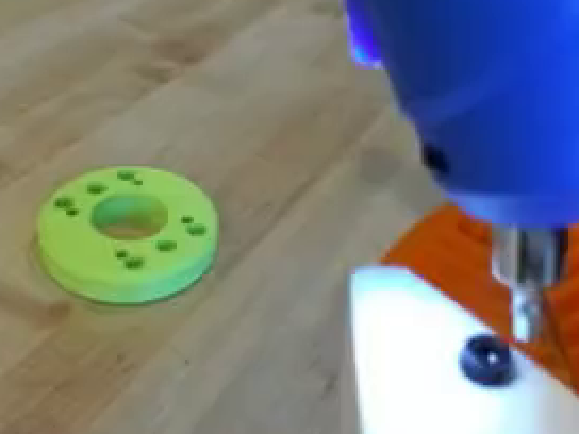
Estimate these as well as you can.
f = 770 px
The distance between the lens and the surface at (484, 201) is 11 cm.
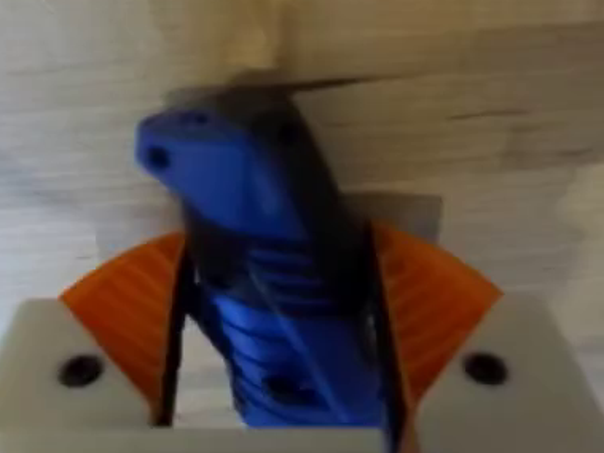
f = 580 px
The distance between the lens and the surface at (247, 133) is 17 cm.
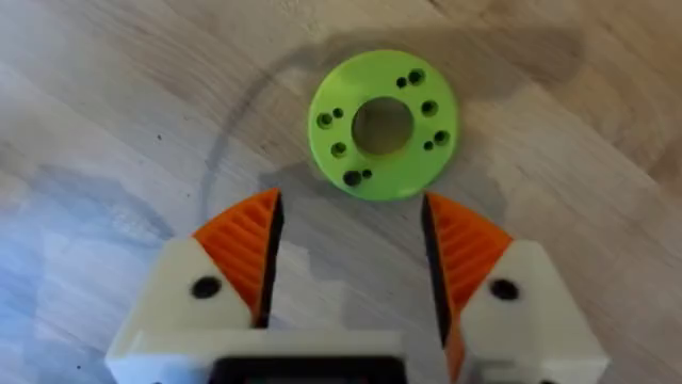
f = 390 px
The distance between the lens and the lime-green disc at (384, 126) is 24 cm.
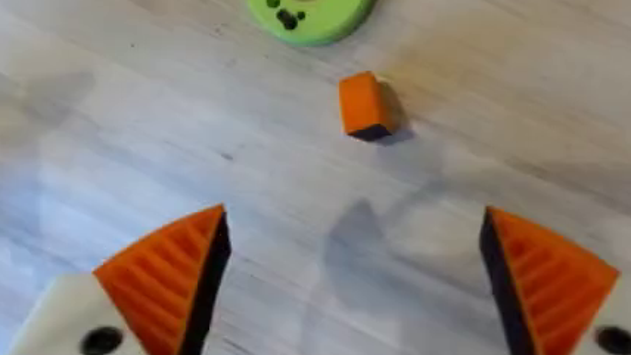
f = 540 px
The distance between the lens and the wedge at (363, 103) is 29 cm.
